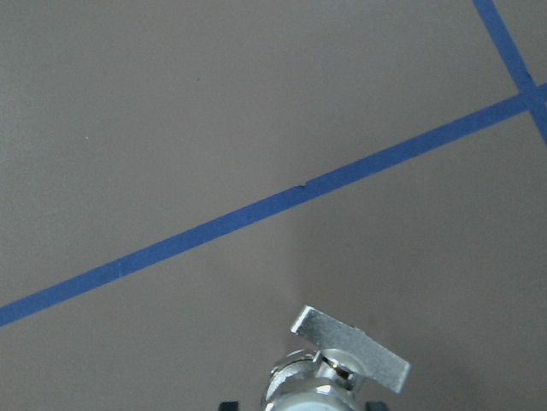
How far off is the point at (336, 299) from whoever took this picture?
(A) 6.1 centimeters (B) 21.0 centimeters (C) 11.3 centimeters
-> B
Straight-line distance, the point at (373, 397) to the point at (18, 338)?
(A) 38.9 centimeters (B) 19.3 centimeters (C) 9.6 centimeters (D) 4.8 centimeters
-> B
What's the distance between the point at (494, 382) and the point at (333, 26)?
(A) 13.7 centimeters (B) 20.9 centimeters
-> B
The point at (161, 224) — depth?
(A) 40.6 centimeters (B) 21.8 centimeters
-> B
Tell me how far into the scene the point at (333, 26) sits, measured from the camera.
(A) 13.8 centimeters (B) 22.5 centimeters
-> B
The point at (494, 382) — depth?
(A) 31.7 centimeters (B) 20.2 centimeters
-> B
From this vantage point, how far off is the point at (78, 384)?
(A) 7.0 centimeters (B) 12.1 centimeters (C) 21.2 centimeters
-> C
